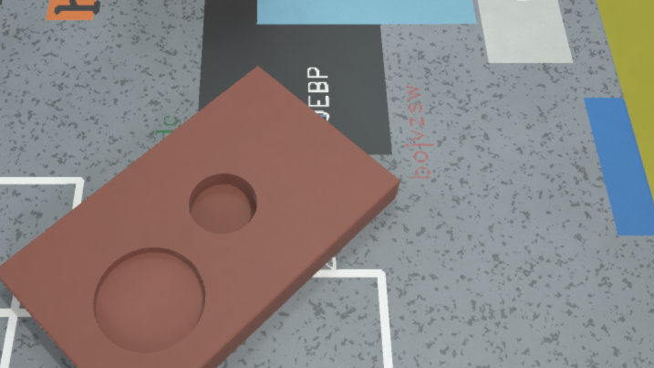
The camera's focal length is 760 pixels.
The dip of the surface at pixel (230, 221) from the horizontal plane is 0 deg.
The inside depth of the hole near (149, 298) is 0.4 cm.
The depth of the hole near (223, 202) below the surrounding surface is 0.7 cm.
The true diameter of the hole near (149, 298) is 3.5 cm.
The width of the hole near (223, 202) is 2.3 cm.
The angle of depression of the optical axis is 60 deg.
